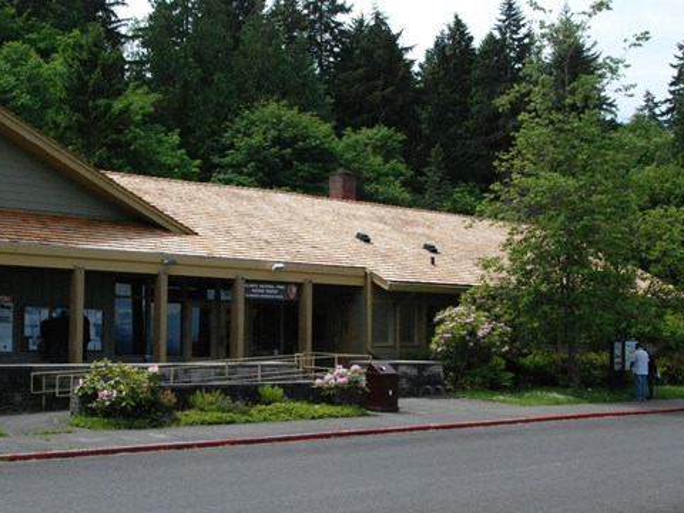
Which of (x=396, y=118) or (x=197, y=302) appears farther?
(x=396, y=118)

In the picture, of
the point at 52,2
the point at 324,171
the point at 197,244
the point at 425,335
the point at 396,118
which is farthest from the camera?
the point at 396,118

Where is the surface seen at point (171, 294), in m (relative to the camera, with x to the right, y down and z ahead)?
(-4.75, 1.05, 28.54)

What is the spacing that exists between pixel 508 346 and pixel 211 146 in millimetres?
32843

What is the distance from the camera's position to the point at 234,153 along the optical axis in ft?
181

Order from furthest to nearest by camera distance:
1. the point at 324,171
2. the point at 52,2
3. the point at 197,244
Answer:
1. the point at 52,2
2. the point at 324,171
3. the point at 197,244

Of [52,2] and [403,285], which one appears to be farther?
[52,2]

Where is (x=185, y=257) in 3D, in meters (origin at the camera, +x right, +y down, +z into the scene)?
(-3.85, 0.02, 25.24)

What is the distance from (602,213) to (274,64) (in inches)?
1574

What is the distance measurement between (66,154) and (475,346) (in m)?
12.4

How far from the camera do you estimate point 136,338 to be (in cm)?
2781

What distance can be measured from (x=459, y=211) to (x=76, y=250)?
46.5 meters

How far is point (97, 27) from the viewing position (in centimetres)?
5443

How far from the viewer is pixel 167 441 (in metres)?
16.7

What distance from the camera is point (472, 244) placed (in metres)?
39.0

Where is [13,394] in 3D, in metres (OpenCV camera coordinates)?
(-6.27, 2.63, 19.47)

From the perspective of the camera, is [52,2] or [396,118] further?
[396,118]

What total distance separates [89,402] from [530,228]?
15.5 m

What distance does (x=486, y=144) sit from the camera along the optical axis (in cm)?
7609

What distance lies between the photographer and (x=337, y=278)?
95.9 feet

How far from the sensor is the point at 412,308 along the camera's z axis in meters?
32.9

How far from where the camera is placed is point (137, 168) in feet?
171

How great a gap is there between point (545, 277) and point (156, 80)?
40363 mm
